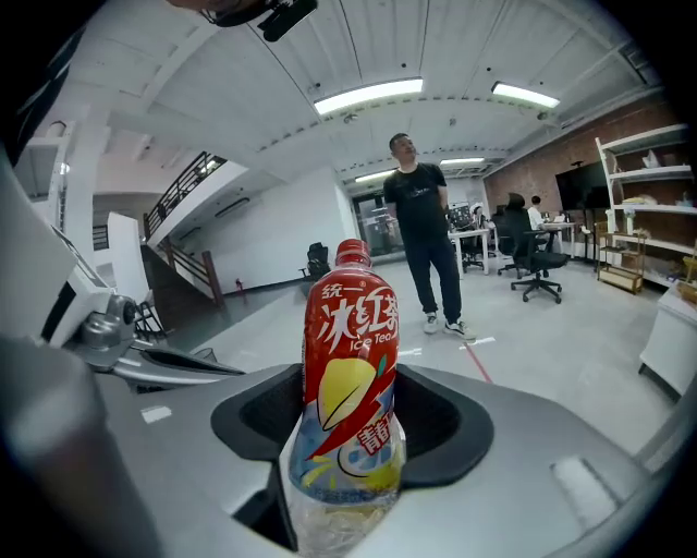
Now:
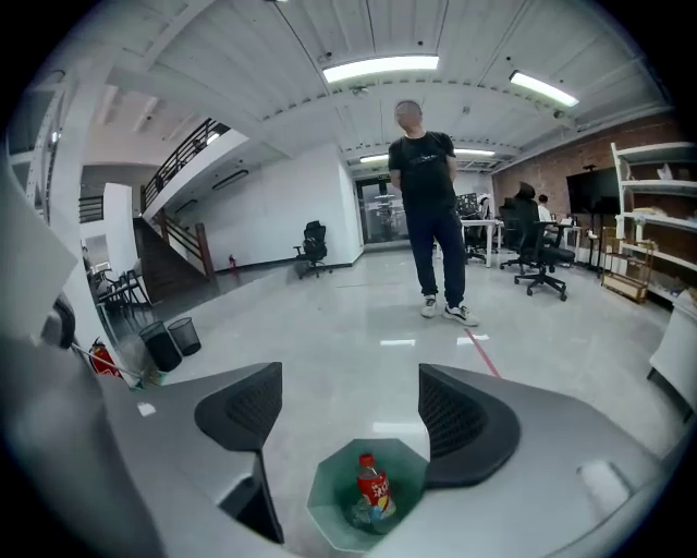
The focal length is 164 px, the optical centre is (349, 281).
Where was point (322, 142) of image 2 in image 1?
[318, 165]
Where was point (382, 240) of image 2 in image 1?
[382, 253]
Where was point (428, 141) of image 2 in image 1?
[420, 175]
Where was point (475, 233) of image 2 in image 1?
[471, 242]
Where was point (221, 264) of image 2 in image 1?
[228, 288]
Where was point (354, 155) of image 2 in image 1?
[349, 175]
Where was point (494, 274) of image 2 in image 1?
[492, 281]
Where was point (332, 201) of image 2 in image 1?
[331, 221]
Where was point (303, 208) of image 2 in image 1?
[303, 230]
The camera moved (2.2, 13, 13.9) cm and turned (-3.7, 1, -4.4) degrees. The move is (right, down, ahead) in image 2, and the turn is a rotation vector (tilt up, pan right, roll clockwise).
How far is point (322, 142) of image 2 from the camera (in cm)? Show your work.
Match in image 1: (318, 165)
Lens distortion: too large to triangulate
Depth ≈ 282.9 cm
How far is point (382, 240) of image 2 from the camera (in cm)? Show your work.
Match in image 1: (382, 253)
Lens distortion: small
With the camera's turn undone = (382, 253) rotated by (3.7, -1, 4.4) degrees = (382, 245)
Parallax in y = 245 - 240 = 5 px, too small to triangulate
Depth ≈ 513.4 cm
